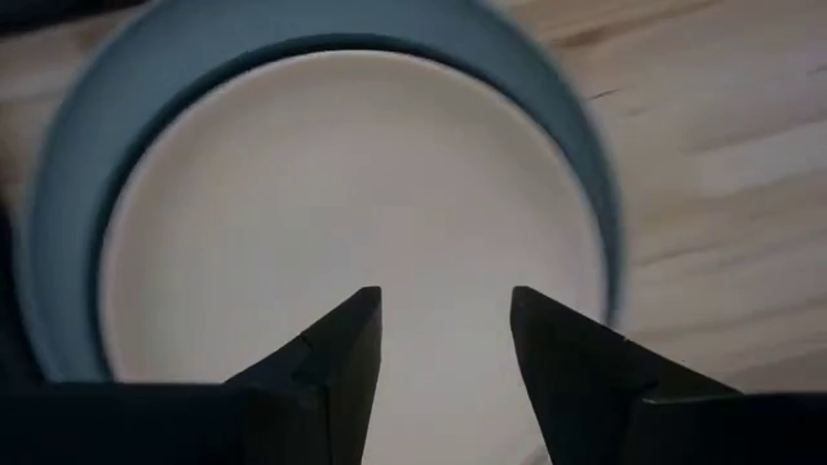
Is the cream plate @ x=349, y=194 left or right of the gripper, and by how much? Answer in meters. 0.040 meters left
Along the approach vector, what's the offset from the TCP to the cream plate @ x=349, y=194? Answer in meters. approx. 0.084 meters
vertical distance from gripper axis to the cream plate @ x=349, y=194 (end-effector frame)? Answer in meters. 0.009 meters up
